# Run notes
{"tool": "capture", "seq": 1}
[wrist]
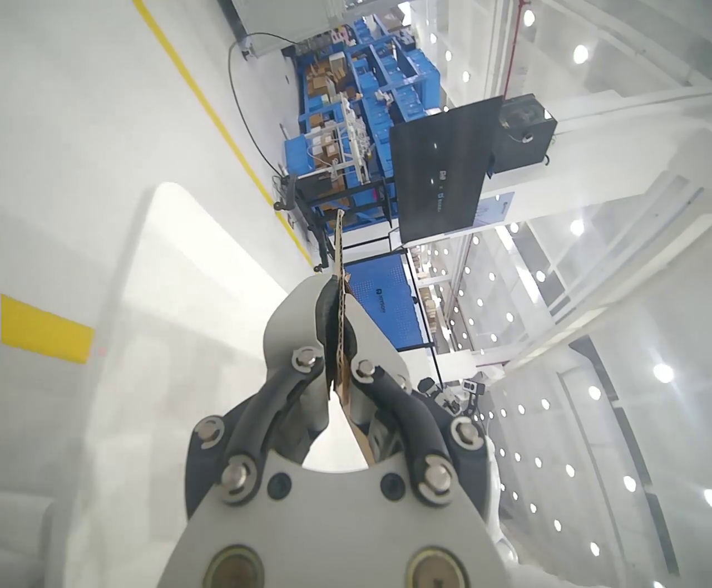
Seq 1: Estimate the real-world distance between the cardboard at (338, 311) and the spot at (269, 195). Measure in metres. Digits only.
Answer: 2.29
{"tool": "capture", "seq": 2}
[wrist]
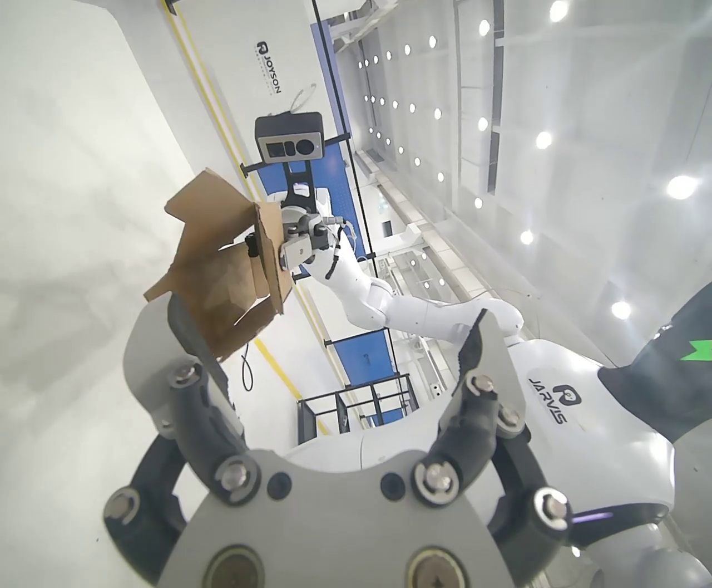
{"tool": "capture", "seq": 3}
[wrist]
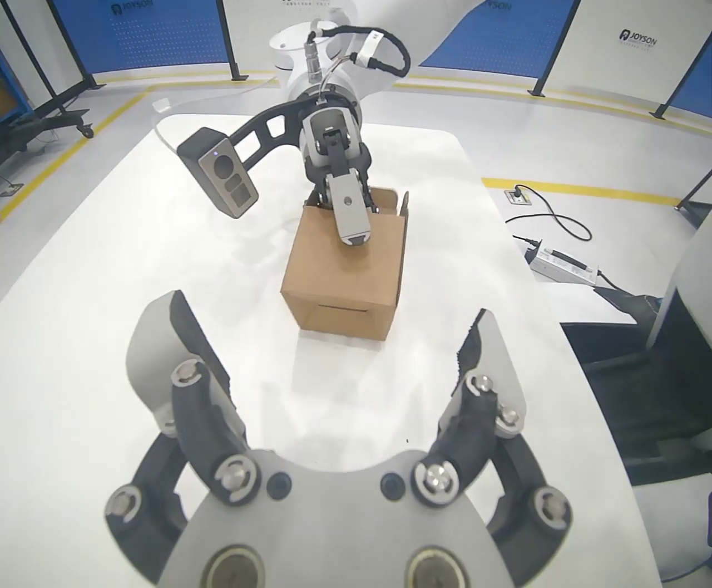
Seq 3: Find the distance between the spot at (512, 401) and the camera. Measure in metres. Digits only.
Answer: 0.08
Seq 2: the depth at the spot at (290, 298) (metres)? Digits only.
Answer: 3.35
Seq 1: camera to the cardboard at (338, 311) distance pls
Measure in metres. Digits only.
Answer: 0.12
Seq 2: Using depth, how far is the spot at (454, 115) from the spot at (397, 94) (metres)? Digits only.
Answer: 1.92
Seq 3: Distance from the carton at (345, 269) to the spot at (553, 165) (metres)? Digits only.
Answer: 2.18
